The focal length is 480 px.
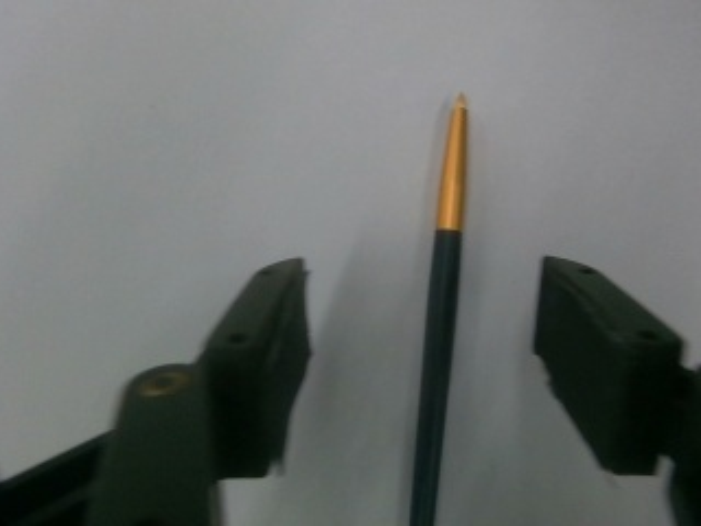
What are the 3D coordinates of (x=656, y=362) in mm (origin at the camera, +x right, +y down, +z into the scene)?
(44, 14, 66)

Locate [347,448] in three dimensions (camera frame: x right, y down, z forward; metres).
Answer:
(-0.001, 0.050, 0.127)

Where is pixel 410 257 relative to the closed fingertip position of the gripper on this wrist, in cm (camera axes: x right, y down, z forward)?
(0.0, -0.8, 2.0)

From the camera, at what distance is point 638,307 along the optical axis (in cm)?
7.6

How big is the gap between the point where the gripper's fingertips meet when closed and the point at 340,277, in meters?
0.029

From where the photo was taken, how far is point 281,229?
0.136 m

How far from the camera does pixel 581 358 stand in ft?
0.260

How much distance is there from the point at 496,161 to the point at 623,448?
0.280 feet

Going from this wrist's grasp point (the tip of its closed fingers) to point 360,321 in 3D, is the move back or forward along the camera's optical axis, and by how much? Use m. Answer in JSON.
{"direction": "forward", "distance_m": 0.019}

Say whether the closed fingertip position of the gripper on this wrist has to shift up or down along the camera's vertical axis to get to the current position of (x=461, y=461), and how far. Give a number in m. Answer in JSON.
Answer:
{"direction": "down", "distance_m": 0.046}

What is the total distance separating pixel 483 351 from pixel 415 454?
0.107 feet

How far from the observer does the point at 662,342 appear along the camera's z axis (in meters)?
0.066

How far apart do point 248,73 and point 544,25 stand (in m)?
0.089

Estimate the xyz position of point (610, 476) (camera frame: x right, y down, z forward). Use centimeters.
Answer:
(6.9, 5.6, 12.1)

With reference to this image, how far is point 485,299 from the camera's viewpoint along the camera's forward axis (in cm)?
12.9

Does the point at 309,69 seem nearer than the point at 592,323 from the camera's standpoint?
No

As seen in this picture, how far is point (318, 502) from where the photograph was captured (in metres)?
0.126

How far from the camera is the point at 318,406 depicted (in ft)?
0.424

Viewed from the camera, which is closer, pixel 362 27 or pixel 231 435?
pixel 231 435

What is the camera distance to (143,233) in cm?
13.9

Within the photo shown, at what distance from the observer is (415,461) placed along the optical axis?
12.3 cm

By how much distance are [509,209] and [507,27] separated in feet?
0.181

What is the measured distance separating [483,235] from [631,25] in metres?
0.078

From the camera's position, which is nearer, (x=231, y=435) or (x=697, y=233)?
(x=231, y=435)
